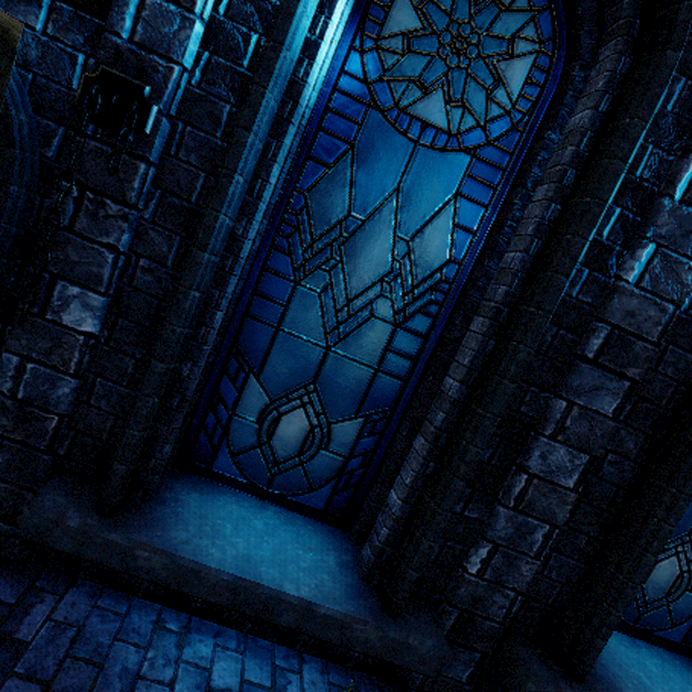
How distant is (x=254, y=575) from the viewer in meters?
2.58

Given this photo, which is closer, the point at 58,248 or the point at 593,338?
the point at 58,248

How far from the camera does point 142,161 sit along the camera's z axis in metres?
2.46

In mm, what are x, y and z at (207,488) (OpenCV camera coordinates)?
(-934, 959, 3116)

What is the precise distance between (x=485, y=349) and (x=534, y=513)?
1.08 m

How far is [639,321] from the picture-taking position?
296 centimetres

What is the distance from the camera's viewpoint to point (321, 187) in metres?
3.06

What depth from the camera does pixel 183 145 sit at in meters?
2.54

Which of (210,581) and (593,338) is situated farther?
(593,338)

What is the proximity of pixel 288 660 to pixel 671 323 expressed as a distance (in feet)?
9.97

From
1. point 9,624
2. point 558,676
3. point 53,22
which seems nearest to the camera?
point 9,624

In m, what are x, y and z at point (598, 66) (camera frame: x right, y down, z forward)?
(1.33, -1.49, 2.86)

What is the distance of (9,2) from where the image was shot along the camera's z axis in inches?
95.5

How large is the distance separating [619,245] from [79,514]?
10.9 feet

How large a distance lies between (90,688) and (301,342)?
2.17m

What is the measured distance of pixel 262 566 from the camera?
267 cm

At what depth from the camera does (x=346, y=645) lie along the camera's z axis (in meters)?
2.65

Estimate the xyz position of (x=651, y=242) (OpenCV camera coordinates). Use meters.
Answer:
(1.66, -0.56, 2.90)

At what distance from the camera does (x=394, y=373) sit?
3.29 meters

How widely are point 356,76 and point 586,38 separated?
1.32m

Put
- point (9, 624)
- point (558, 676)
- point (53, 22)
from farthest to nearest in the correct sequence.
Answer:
point (558, 676) → point (53, 22) → point (9, 624)

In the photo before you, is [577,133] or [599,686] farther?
[599,686]

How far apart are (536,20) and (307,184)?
1.63 meters
